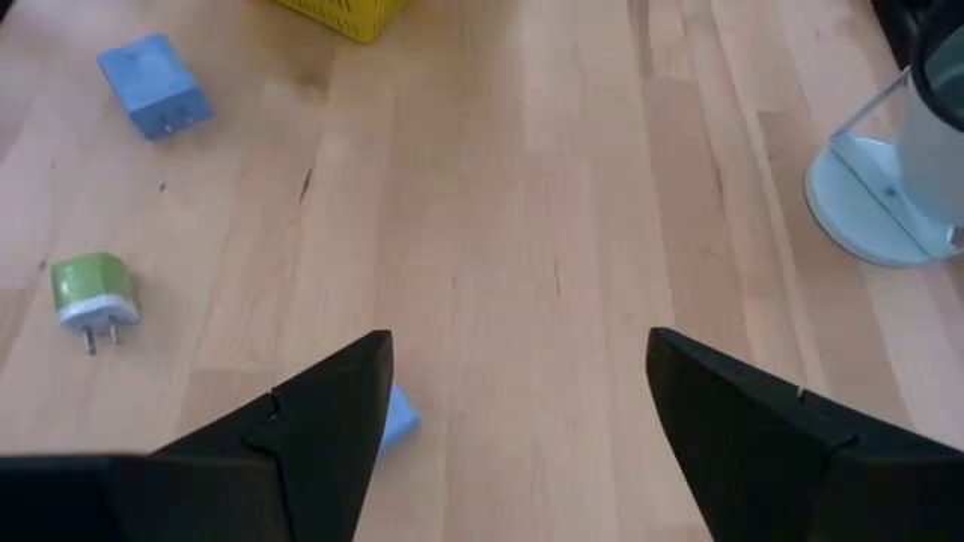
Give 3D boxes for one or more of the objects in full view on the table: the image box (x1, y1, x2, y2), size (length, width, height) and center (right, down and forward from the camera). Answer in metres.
green and white charger: [51, 253, 140, 355], [0.045, 0.033, 0.029], [-0.202, 0.017, 0.259] m
blue block: [98, 35, 212, 140], [0.059, 0.044, 0.028], [-0.212, -0.118, 0.316] m

